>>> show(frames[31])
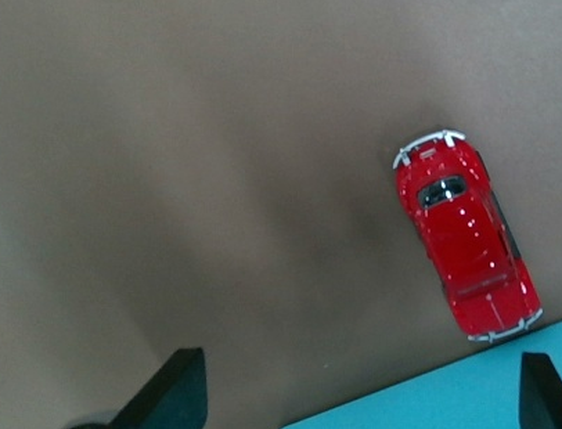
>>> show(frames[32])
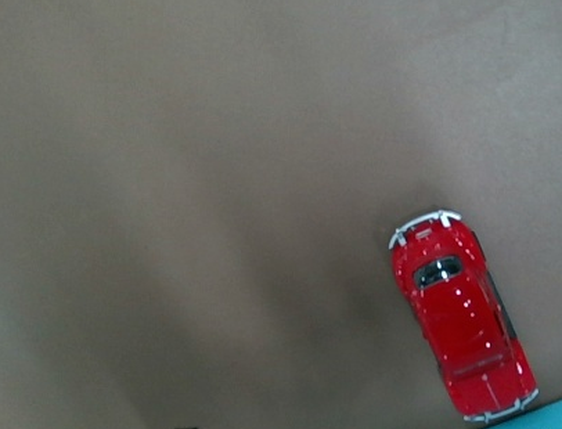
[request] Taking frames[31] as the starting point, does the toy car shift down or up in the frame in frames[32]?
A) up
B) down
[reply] B
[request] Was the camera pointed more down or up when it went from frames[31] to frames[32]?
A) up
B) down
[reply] A
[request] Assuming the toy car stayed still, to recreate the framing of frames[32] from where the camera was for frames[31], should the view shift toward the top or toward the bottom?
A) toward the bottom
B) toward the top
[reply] B
